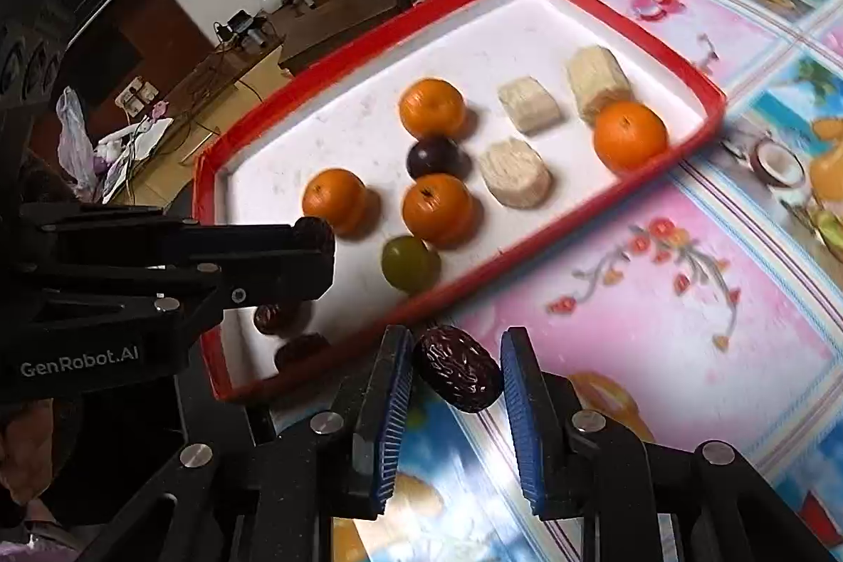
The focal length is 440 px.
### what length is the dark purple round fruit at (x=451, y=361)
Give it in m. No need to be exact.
0.03

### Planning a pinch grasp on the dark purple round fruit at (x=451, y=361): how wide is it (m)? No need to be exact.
0.02

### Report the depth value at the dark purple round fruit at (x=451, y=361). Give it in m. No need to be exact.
0.11

